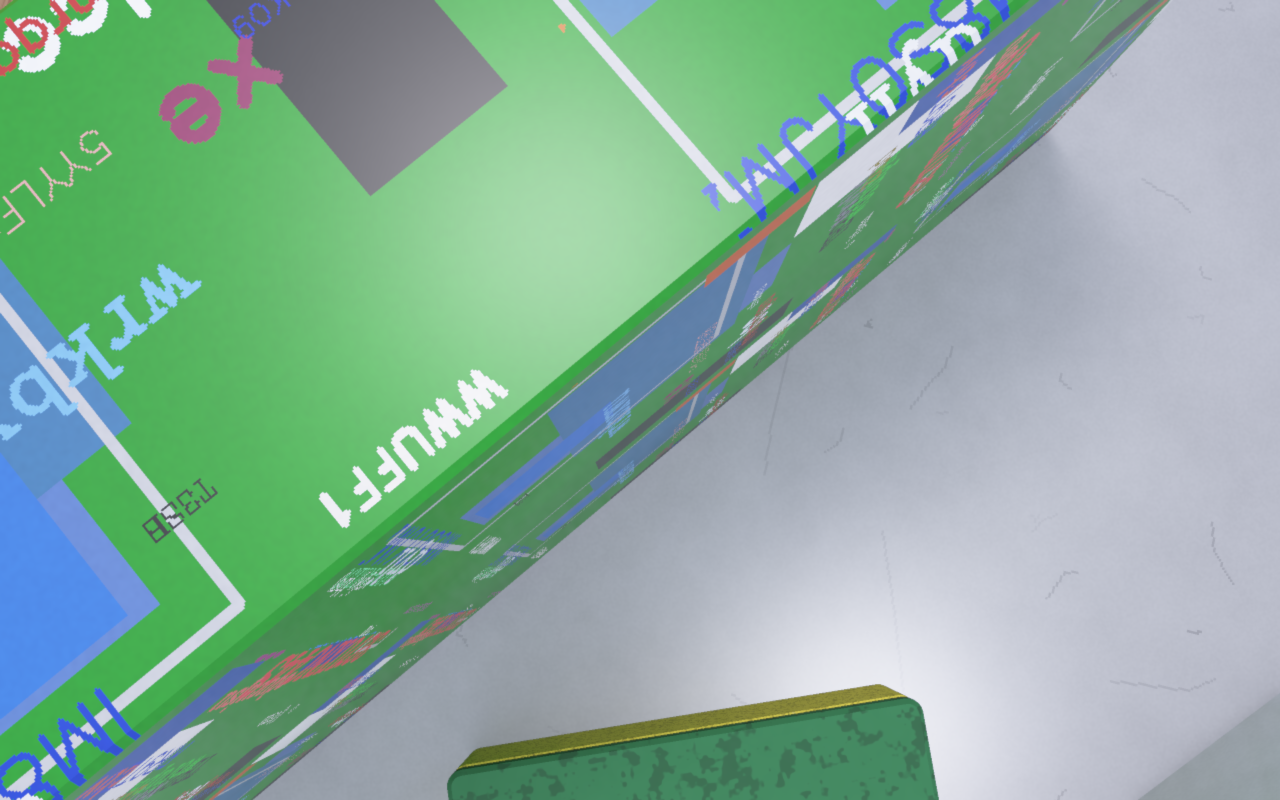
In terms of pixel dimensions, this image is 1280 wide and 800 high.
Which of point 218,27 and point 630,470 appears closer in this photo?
point 218,27

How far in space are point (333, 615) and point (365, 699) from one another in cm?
15.7

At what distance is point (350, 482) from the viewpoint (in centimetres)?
11.3

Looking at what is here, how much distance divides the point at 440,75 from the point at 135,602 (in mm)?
51

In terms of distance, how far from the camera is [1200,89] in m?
0.32

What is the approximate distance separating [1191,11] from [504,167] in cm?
26.0

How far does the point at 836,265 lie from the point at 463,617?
4.80 inches

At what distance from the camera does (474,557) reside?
0.19 meters

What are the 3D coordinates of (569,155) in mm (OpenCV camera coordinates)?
(-6, -21, 117)

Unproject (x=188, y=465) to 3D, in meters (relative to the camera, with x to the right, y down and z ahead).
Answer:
(-0.038, 0.005, 0.113)

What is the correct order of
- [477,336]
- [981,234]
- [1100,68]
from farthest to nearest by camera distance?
[981,234]
[1100,68]
[477,336]

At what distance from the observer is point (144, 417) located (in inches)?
4.48

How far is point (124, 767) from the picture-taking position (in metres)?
0.12

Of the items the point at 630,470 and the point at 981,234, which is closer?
the point at 630,470

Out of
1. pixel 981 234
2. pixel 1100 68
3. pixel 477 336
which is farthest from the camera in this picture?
pixel 981 234

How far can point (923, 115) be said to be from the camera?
133mm

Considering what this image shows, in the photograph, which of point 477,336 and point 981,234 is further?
point 981,234

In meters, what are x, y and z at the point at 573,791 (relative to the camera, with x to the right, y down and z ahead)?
(-0.013, 0.076, 0.264)

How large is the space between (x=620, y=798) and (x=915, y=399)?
11.2 cm

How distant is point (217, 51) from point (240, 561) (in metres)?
0.04

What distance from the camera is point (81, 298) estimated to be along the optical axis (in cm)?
11.5

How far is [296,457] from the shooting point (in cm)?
11.3

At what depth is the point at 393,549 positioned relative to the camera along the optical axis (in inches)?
4.91
